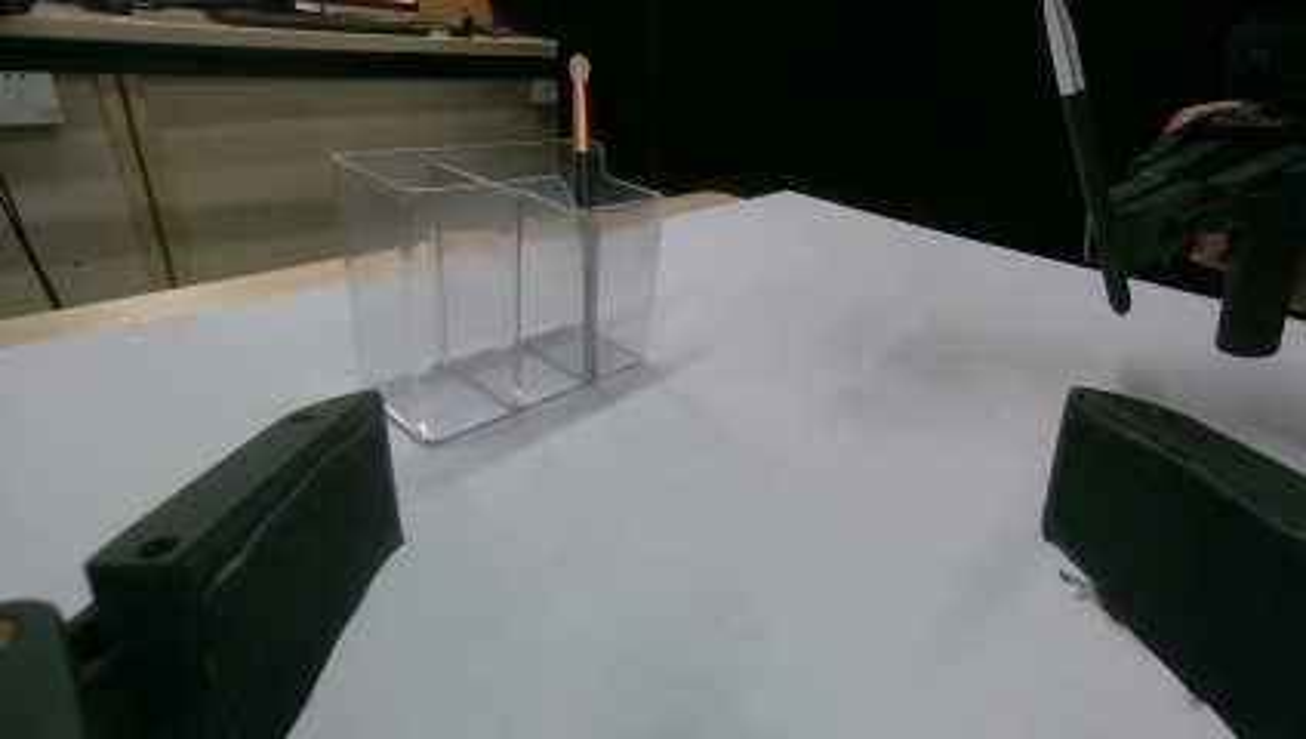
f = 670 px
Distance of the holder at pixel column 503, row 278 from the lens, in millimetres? About 250 millimetres.
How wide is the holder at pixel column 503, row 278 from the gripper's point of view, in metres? About 0.132 metres.
